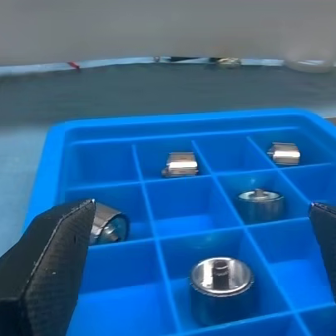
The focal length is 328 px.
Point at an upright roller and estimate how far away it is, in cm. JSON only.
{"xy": [222, 280], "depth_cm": 16.5}
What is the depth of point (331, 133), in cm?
25.9
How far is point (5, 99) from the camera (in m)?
0.450
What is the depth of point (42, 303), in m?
0.066
